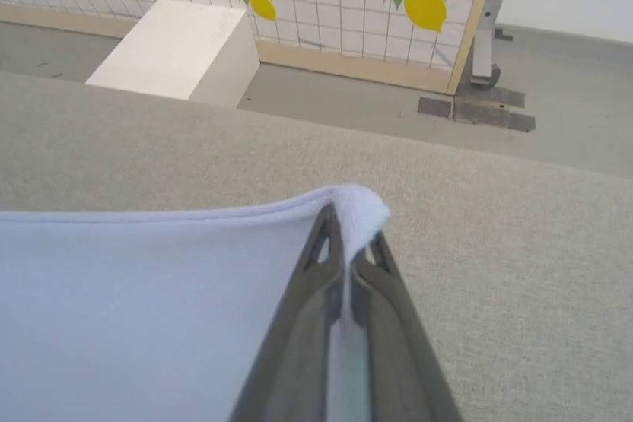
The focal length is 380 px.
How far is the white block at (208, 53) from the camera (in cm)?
79.6
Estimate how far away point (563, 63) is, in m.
0.88
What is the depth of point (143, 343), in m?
0.19
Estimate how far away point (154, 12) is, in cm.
82.1
